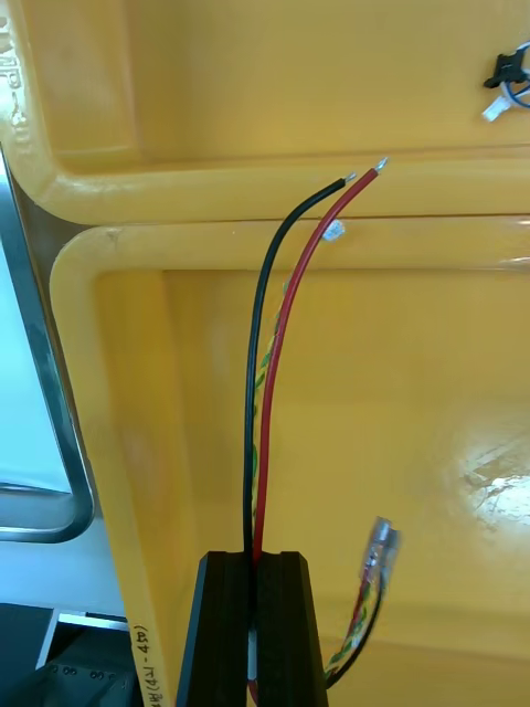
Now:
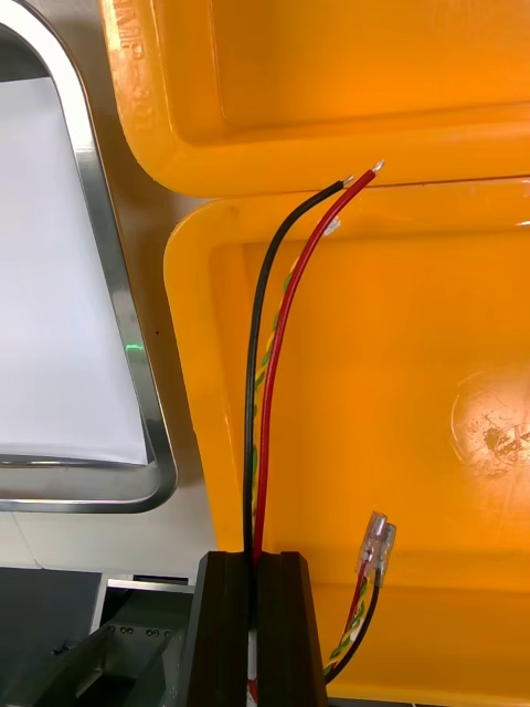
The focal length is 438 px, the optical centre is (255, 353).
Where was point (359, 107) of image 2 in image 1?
[272, 146]
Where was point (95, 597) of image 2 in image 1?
[45, 632]
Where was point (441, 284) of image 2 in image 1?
[360, 323]
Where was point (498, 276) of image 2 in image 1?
[417, 318]
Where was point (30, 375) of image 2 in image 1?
out of view
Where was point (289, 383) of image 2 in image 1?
[213, 417]
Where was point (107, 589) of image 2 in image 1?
[57, 624]
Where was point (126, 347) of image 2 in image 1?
[39, 370]
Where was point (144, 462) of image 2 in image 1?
[68, 490]
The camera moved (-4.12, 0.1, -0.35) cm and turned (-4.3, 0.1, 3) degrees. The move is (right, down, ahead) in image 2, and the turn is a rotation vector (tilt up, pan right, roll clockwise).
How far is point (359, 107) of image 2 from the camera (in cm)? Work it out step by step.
Same point in image 1: (272, 146)
Lens distortion: small
Without the rotation = (272, 146) rotated by (4.3, -0.1, -3) degrees = (260, 104)
Disparity in x = 260 - 359 = -99 px
Pixels from centre = 260 - 255 = 5 px
Depth = (focal length · move right - pixels from centre · move ahead) / disparity = (438 · (-4.12) - 5 · (-0.35)) / (-99) = (-1804.56 - (-1.75)) / (-99) = -1802.81 / (-99) = 18.2 cm
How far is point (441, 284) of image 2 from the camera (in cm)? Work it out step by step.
Same point in image 1: (360, 323)
Lens distortion: small
Without the rotation = (360, 323) rotated by (4.3, -0.1, -3) degrees = (357, 284)
Disparity in x = 357 - 441 = -84 px
Pixels from centre = 357 - 255 = 102 px
Depth = (focal length · move right - pixels from centre · move ahead) / disparity = (438 · (-4.12) - 102 · (-0.35)) / (-84) = (-1804.56 - (-35.7)) / (-84) = -1768.86 / (-84) = 21.1 cm
